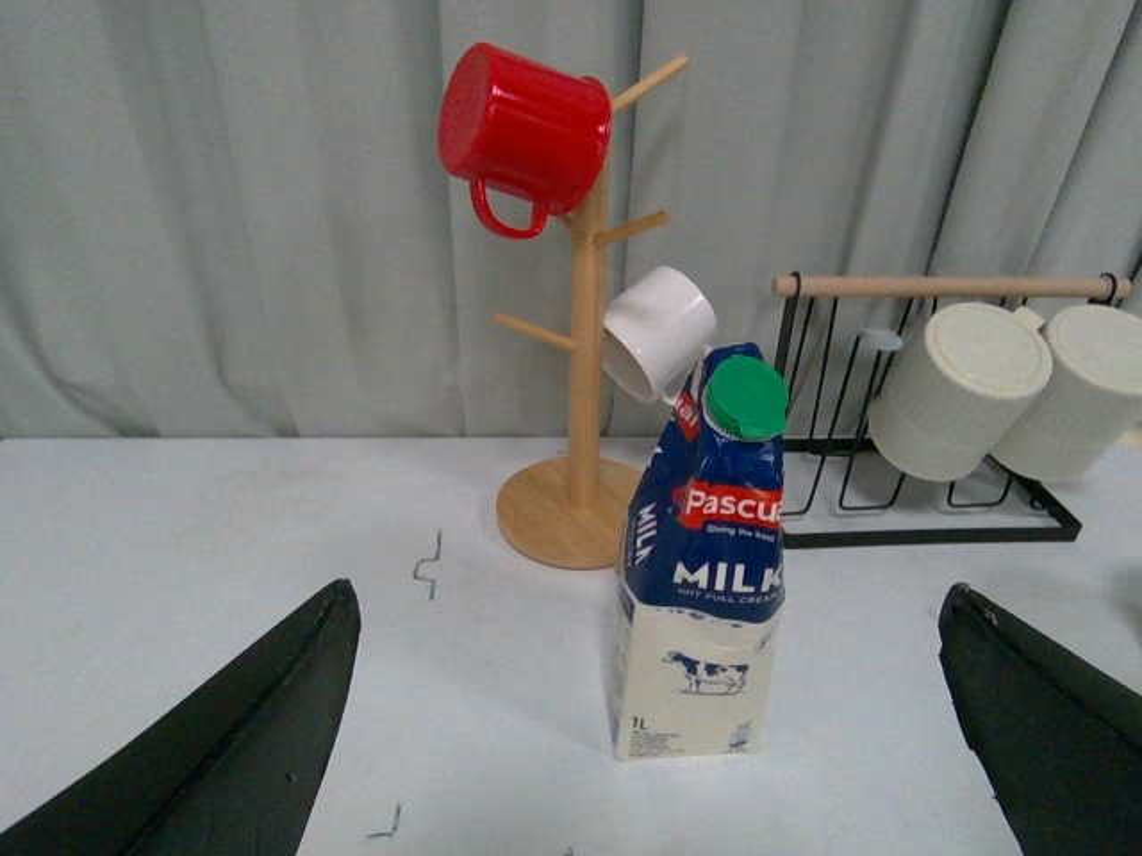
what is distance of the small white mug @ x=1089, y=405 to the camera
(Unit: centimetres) 42.7cm from the camera.
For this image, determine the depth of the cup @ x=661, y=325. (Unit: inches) I'd say 18.0in.
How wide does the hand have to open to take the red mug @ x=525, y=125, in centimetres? I'd put it at 9.0cm.
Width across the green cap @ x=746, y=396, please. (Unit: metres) 0.030m, roughly.
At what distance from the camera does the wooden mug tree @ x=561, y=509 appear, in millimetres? Estimated at 522mm.
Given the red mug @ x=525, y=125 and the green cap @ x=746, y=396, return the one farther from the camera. The red mug.
